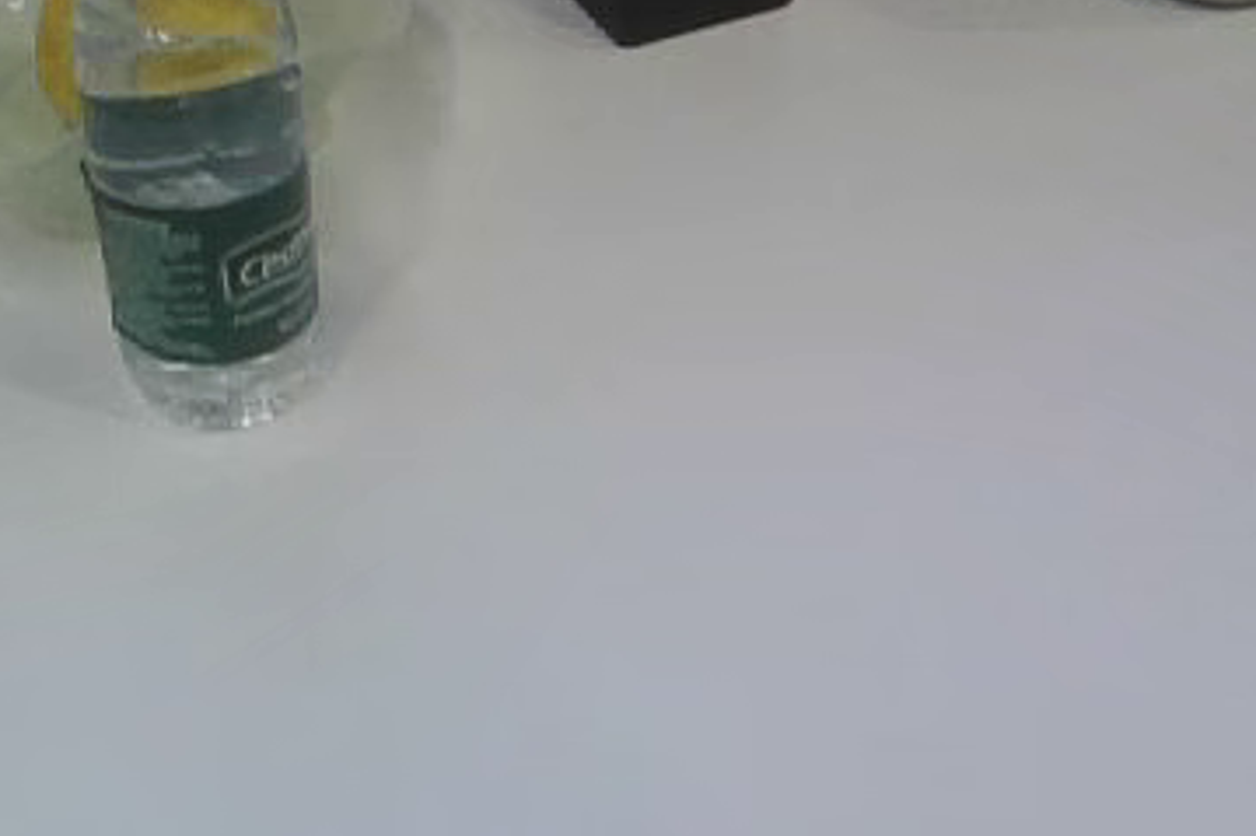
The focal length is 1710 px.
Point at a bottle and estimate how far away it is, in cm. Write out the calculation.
Position in the image: (187, 47)
Opposite edges: (85, 129), (297, 108)
Size in pixels = sqrt((297 - 85)^2 + (129 - 108)^2) = 213 px
Physical size ≈ 5.5 cm
Distance from the camera = focal length * physical size / size in pixels = 1710 * 5.5 / 213 = 44.2 cm
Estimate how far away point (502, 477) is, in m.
0.49
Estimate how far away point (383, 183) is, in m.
0.59
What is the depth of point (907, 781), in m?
0.42
